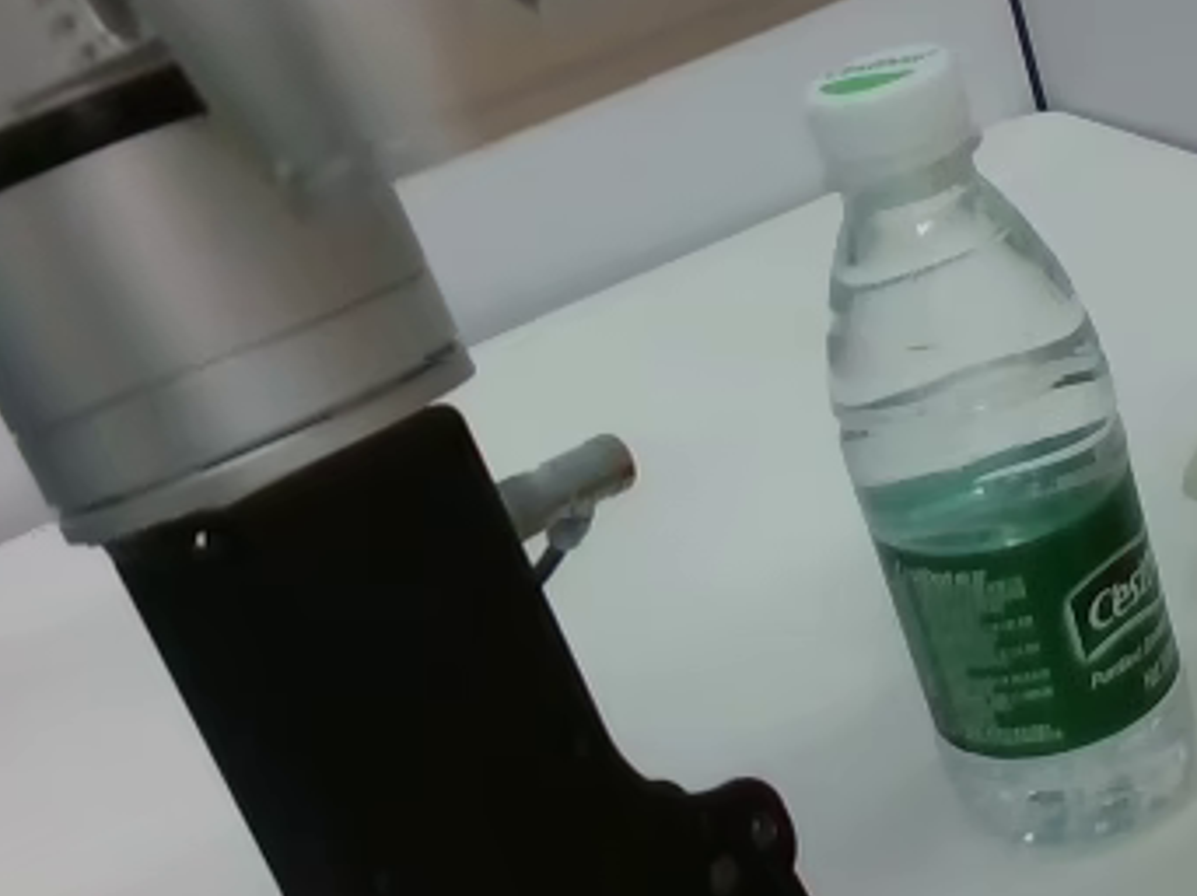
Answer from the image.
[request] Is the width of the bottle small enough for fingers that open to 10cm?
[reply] yep
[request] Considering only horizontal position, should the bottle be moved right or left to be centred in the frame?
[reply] left
